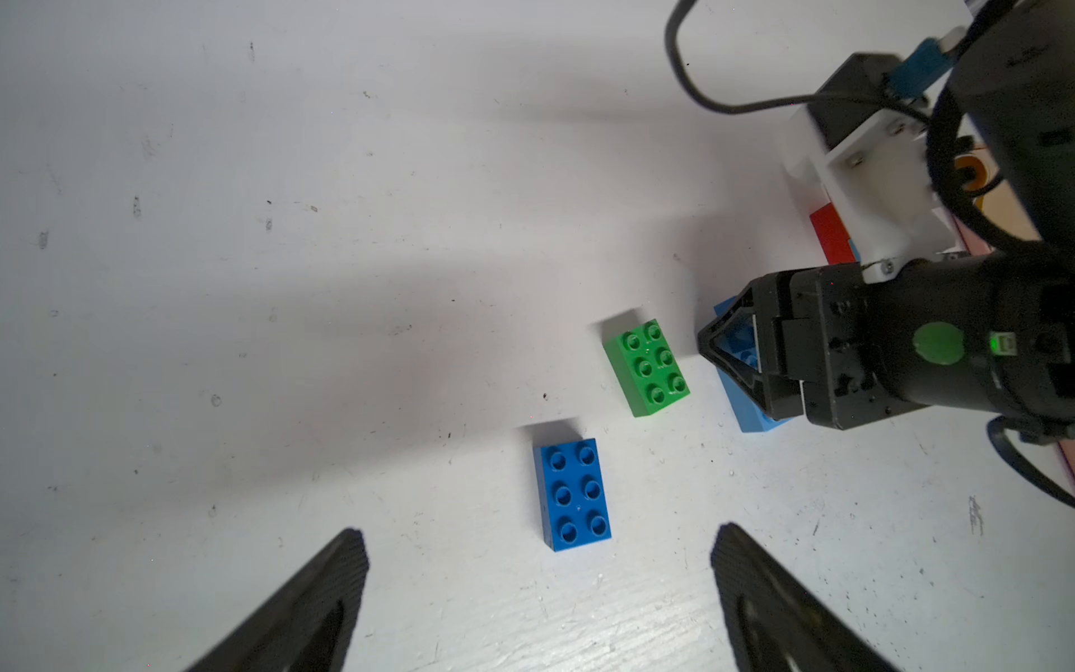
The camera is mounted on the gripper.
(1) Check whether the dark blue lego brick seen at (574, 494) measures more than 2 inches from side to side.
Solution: No
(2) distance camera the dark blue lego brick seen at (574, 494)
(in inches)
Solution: It's about 7.8 inches away.
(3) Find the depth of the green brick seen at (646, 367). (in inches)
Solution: Looks like 8.9 inches.
